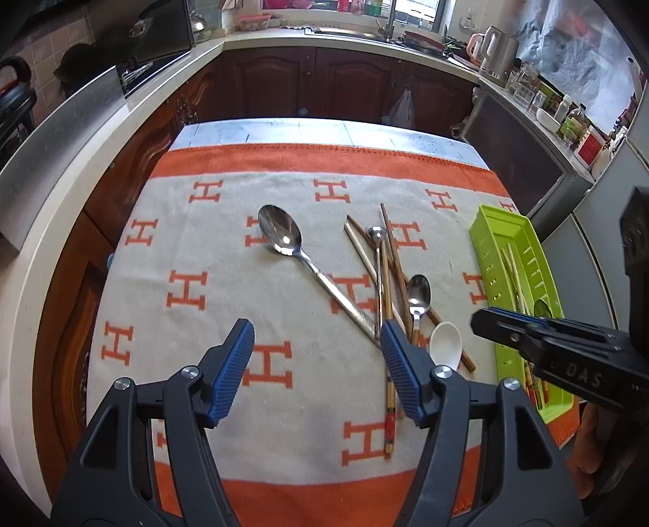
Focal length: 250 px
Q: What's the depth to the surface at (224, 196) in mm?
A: The camera is 314mm from the surface at (224, 196).
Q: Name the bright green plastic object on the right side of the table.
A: a basket
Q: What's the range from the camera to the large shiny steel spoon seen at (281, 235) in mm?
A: 269mm.
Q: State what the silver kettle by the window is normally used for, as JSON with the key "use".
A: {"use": "boiling water"}
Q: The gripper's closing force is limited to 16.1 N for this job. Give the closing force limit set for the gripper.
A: 16.1 N
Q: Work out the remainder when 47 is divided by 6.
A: 5
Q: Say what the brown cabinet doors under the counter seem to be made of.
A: wood
